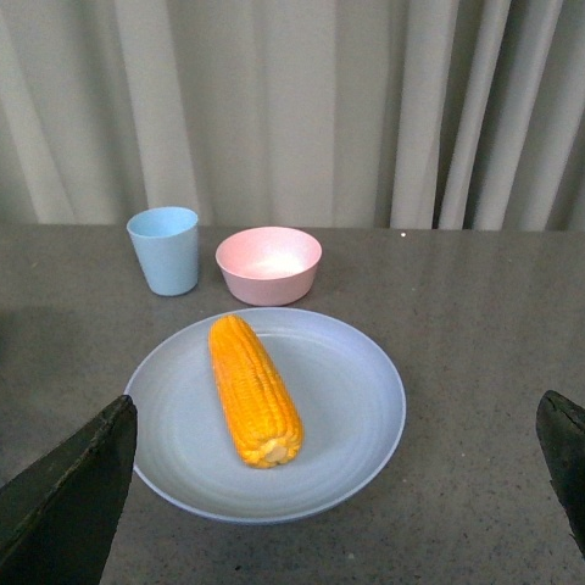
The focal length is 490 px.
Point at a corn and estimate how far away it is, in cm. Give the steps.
Position in the image: (261, 414)
Edge pixels: (222, 402), (280, 379)
Apparent size = sqrt((280 - 222)**2 + (402 - 379)**2) = 62 px
Real size ~ 4.7 cm
Depth = focal length * real size / apparent size = 490 * 4.7 / 62 = 37.1 cm
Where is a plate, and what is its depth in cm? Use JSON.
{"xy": [345, 386], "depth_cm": 42.6}
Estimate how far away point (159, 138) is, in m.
0.632
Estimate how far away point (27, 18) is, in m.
0.562
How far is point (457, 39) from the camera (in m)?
0.565
